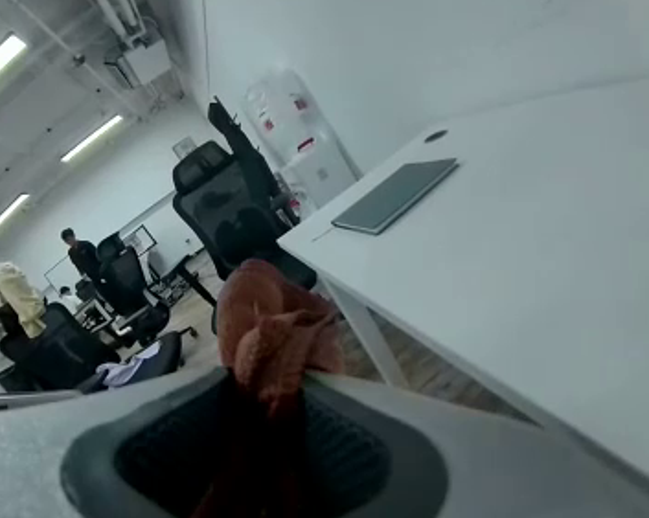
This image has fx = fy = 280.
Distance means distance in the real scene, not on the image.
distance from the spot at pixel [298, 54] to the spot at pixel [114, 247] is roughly 184.4 centimeters
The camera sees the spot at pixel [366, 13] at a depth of 71.4 centimeters.
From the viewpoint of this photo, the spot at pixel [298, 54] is 114.5 centimeters away.
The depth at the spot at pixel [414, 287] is 30.4 centimeters.
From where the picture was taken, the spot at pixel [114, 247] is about 171.8 centimeters away.
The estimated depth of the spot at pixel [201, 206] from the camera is 136.0 centimeters.
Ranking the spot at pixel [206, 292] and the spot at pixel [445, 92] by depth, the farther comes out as the spot at pixel [206, 292].
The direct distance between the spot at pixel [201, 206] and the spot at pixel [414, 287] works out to 132.9 centimeters.
